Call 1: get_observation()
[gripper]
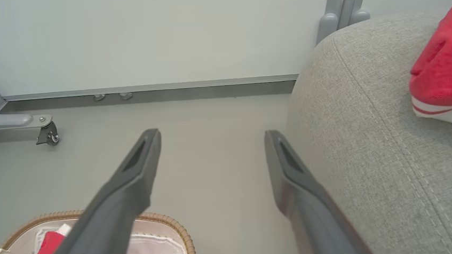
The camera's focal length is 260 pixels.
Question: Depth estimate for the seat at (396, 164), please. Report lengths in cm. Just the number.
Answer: 21.1

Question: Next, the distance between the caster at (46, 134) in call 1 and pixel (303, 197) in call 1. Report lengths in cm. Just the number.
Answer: 75.8

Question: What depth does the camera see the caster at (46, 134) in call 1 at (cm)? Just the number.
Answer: 65.2

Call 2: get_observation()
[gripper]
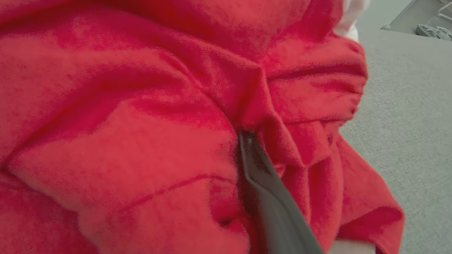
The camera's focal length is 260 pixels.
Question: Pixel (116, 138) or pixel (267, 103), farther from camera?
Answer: pixel (267, 103)

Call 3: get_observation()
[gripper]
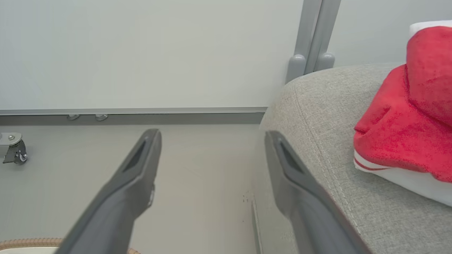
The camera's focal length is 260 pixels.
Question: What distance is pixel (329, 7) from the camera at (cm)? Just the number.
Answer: 57.3

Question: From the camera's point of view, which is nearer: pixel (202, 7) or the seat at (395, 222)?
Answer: seat at (395, 222)

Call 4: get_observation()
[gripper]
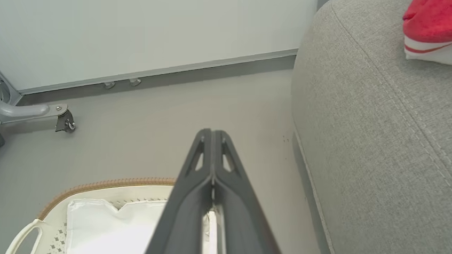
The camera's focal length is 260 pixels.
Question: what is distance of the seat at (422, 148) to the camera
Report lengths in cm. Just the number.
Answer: 20.5

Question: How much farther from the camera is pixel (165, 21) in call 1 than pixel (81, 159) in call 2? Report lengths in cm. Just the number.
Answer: 52.3

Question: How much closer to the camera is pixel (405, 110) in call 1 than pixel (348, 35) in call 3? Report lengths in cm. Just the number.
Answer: 38.7

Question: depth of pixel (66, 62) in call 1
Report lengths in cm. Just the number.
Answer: 65.8

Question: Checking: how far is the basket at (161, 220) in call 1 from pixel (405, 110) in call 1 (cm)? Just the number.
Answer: 31.2

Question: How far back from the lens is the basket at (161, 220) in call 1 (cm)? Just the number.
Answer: 36.7

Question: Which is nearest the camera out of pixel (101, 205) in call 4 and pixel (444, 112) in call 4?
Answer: pixel (444, 112) in call 4

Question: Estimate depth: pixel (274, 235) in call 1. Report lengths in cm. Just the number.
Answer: 49.0

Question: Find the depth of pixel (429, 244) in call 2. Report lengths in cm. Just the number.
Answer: 18.3

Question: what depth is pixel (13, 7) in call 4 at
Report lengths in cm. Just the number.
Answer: 58.4

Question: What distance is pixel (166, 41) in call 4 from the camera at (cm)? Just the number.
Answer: 67.9

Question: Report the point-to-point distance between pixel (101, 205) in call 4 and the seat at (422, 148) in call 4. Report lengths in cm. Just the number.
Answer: 44.7

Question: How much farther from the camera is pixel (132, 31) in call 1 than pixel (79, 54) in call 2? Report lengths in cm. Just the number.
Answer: 53.7

